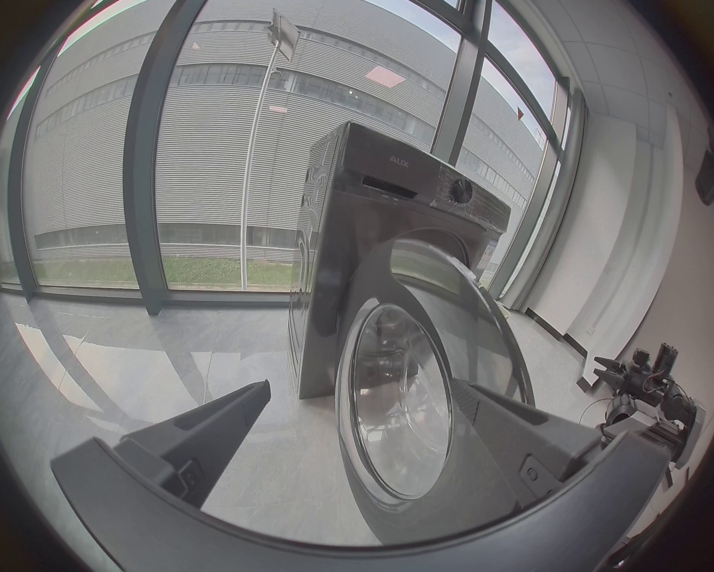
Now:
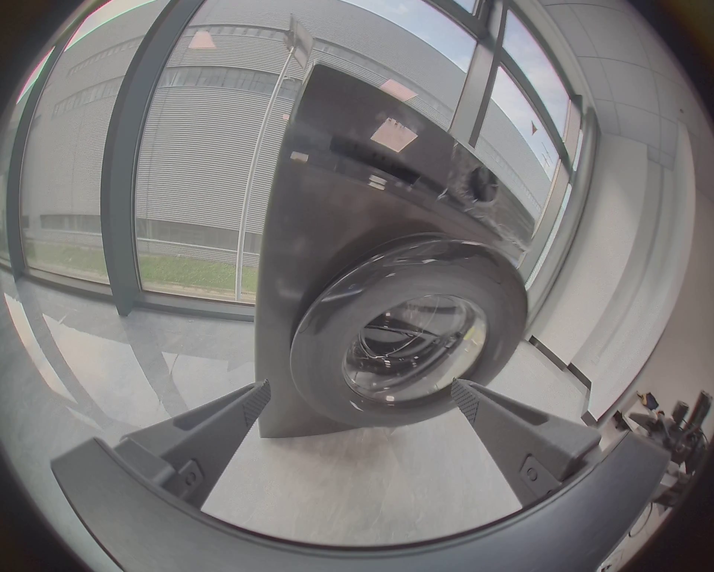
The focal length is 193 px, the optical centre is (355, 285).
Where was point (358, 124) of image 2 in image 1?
[377, 165]
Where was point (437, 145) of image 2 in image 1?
[426, 169]
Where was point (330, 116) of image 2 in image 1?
[361, 162]
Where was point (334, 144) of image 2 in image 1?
[363, 179]
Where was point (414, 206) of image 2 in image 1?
[413, 213]
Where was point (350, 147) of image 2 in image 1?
[373, 180]
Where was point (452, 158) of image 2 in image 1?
[439, 177]
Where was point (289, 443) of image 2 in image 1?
[323, 404]
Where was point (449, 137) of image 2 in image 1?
[435, 160]
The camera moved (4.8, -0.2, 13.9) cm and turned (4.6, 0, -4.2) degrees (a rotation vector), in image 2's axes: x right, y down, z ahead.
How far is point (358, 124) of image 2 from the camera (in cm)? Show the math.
In image 1: (377, 165)
Lens distortion: too large to triangulate
Depth ≈ 17.1 cm
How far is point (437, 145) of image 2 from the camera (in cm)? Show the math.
In image 1: (426, 169)
Lens distortion: too large to triangulate
Depth ≈ 21.2 cm
